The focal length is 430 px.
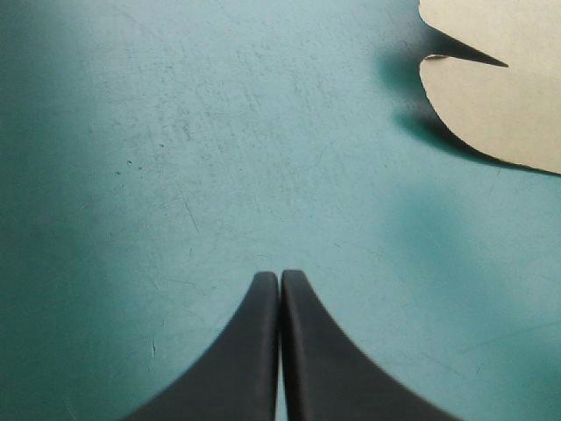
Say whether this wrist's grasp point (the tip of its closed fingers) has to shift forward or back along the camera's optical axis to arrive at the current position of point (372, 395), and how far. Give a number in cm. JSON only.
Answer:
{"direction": "back", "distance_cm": 5.6}

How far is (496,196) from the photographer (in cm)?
40.3

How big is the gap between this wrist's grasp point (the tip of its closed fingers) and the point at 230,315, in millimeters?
192

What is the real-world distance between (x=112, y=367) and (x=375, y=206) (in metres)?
0.232

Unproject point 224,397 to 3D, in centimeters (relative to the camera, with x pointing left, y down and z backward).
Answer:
(0.8, 3.0, -6.3)

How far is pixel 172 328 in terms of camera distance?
28.9 centimetres

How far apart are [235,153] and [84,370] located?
0.640ft

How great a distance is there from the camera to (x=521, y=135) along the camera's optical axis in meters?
0.431

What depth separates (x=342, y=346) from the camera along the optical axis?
3.14 inches

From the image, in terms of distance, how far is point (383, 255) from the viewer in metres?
0.348

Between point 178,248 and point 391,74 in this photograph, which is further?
point 391,74

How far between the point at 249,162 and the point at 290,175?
1.47 inches

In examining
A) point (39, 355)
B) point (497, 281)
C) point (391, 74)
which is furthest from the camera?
point (391, 74)

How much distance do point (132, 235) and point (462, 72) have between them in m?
0.348

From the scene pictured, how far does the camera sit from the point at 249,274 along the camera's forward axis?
31.9 centimetres

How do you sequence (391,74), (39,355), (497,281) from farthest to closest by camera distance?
(391,74), (497,281), (39,355)

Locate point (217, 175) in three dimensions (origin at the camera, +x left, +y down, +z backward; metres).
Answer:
(0.049, -0.011, -0.359)

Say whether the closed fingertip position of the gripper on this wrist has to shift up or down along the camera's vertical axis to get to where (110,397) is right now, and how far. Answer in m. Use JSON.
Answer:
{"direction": "down", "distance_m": 0.094}

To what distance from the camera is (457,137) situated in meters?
0.437

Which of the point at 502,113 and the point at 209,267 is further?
the point at 502,113

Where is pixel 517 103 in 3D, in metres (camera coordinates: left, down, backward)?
(-0.240, -0.086, -0.437)

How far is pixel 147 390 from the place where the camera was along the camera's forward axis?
0.879 feet

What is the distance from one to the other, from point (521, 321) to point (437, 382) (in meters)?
0.092

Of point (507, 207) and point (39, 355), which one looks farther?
point (507, 207)

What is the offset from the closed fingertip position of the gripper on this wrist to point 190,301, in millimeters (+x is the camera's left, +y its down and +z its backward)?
(62, 47, -181)

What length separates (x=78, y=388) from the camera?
262 millimetres

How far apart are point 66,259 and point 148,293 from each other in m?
0.062
